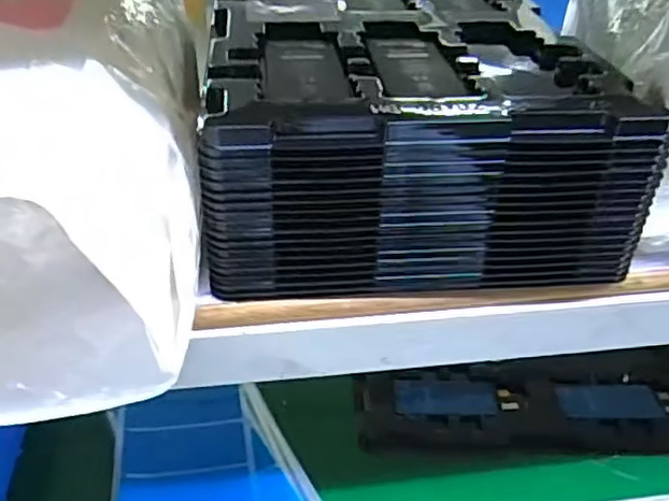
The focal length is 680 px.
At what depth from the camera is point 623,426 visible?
59.4 cm

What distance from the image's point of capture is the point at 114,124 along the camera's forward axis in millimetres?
282

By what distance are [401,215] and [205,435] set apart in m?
0.271

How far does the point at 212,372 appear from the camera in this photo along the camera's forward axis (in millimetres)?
375

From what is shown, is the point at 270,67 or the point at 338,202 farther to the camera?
the point at 270,67

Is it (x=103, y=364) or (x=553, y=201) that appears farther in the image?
(x=553, y=201)

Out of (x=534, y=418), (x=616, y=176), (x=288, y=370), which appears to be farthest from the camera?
(x=534, y=418)

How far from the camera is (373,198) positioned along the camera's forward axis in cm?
33.9

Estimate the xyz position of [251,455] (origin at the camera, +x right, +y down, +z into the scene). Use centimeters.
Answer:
(-6.2, 15.2, 49.9)

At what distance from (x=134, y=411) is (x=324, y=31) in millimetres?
320

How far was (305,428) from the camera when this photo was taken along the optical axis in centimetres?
59.4

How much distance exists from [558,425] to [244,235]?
0.390 m

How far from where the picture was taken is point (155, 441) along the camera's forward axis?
50.9 centimetres

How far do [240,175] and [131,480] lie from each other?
0.878ft

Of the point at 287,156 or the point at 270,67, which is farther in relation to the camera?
the point at 270,67

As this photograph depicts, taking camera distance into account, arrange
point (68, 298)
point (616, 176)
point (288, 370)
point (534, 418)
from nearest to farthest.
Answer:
point (68, 298) < point (616, 176) < point (288, 370) < point (534, 418)

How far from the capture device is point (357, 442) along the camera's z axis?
0.588m

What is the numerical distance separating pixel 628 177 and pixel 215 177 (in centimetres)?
20.8

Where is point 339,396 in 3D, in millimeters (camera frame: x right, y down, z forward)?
(4, 130, 601)

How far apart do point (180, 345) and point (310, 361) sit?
0.104 meters

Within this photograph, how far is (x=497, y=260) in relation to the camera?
368mm

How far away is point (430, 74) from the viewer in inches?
14.81

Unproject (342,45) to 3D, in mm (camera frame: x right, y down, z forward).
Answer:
(5, -122, 405)
